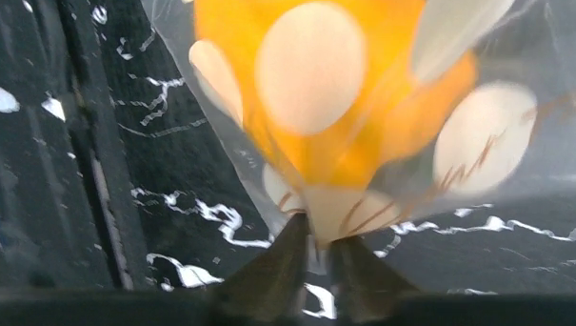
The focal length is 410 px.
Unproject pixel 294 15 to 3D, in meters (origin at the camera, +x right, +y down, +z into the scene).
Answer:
(0.002, -0.039, 0.109)

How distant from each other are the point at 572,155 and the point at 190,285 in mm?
197

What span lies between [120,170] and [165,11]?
0.273ft

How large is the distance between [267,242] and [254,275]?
11.9cm

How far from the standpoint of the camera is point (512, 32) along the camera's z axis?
0.149m

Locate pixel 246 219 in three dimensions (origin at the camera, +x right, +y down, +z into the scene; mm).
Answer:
(-20, 28, 207)

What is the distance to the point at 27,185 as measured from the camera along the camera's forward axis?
0.770ft

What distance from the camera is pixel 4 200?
9.49 inches

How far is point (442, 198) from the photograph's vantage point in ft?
0.577

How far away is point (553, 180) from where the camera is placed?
0.539 ft

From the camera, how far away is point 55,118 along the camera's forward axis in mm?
216

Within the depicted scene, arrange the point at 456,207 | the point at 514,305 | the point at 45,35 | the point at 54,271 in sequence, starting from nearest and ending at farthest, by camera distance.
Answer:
1. the point at 514,305
2. the point at 456,207
3. the point at 45,35
4. the point at 54,271

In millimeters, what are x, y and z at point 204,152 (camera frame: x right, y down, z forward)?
(-39, -5, 199)

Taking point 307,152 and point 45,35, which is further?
point 45,35

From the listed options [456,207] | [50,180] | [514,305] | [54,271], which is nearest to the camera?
[514,305]

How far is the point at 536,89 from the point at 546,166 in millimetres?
33

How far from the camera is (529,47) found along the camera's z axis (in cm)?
14.9

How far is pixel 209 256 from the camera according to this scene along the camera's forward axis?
0.220 metres

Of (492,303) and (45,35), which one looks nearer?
(492,303)

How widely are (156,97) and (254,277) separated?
130 mm

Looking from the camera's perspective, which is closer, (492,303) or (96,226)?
(492,303)

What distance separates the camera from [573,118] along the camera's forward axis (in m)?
0.154

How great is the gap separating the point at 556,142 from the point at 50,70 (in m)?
0.230
